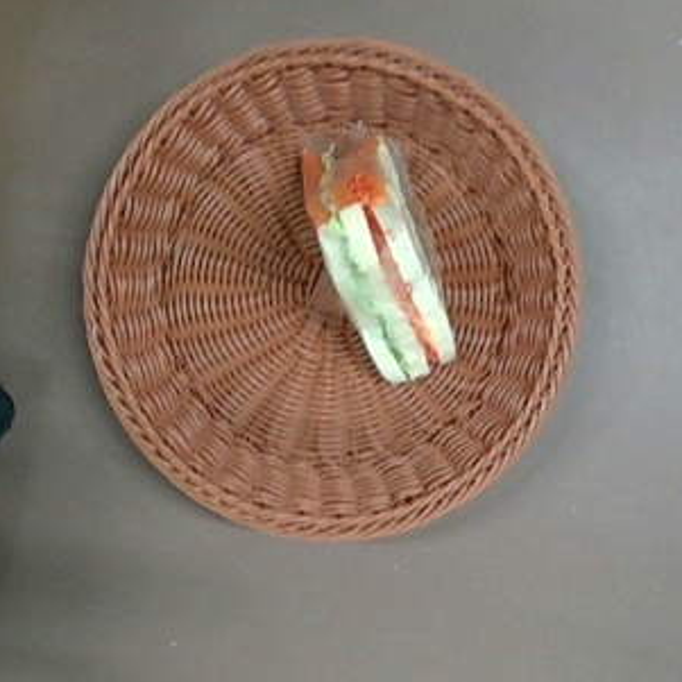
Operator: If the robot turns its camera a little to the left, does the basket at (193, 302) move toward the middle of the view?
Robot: Yes
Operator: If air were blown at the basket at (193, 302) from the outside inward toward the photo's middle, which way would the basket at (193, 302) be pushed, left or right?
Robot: Right
